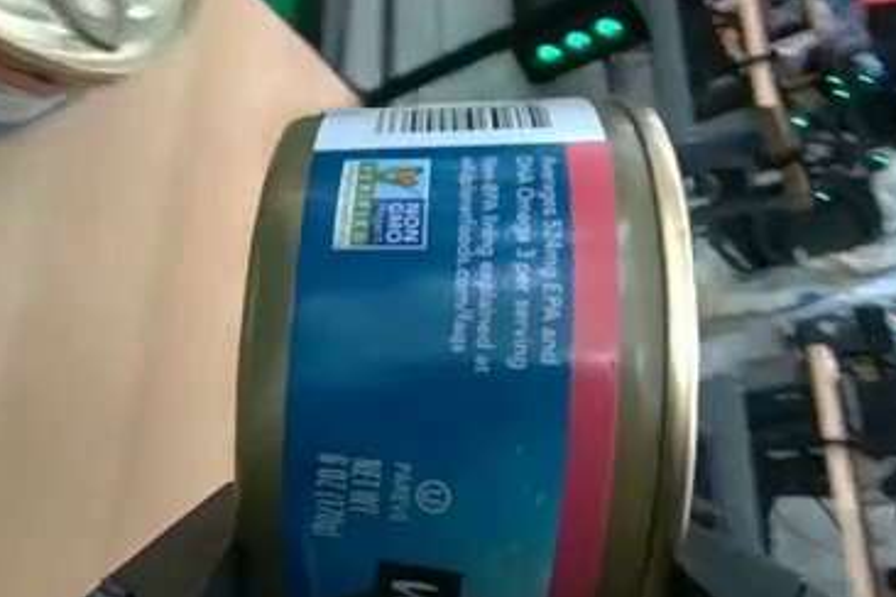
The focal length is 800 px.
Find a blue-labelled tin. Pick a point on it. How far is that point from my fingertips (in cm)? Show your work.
Where the fingertips would meet: at (416, 526), depth: about 10.9 cm
Blue-labelled tin: at (463, 404), depth: about 8.2 cm
Ahead = object depth - fingertip depth = 8.2 - 10.9 = -2.7 cm
Right of the fingertips: about 0.2 cm
Down from the fingertips: about -1.7 cm
Distance = sqrt(ahead^2 + right^2 + down^2) = sqrt((-2.7)^2 + 0.2^2 + (-1.7)^2) = 3.2 cm
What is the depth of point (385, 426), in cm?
8.4
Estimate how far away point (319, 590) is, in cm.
9.2
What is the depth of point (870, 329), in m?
3.603
